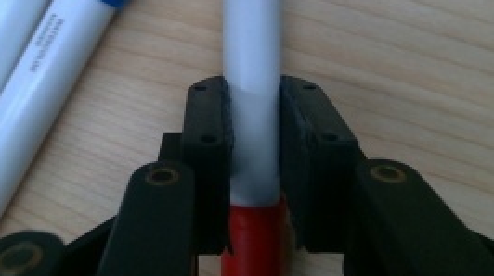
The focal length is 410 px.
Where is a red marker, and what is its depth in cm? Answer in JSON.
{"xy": [253, 265], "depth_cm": 8.5}
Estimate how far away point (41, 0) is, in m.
0.103
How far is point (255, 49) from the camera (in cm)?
8.3
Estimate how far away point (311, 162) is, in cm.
6.7
